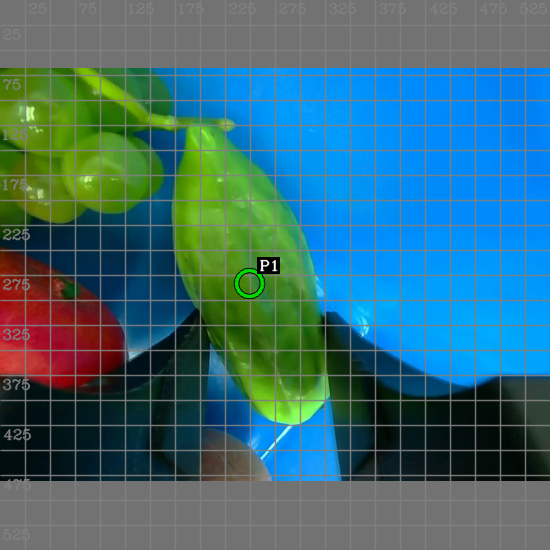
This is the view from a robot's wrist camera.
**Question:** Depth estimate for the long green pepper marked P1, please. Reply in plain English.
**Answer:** 108 mm or so.

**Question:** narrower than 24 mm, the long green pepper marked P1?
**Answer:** nope

